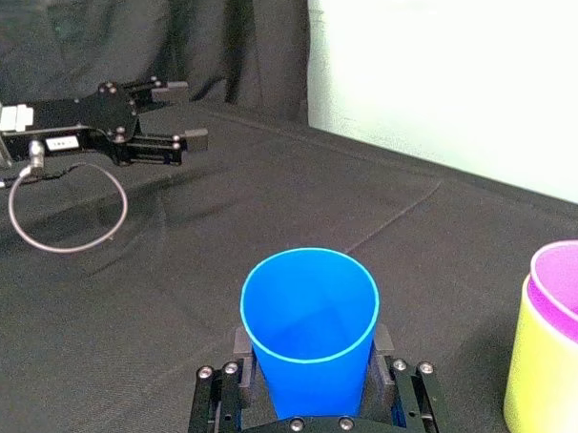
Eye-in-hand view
whats closer to the camera the blue cup at pixel x=308, y=328 or pixel x=176, y=222 The blue cup at pixel x=308, y=328
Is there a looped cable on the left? Yes, a looped cable.
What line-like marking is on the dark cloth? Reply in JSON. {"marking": "crease"}
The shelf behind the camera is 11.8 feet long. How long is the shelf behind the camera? 11.8 feet long
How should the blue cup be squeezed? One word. Gently
